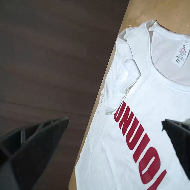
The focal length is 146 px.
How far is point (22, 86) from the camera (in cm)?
97.5
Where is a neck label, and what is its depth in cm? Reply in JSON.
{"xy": [181, 55], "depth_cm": 20.4}
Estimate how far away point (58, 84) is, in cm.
103.6
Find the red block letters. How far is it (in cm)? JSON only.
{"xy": [135, 143], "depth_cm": 26.3}
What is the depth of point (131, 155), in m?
0.26
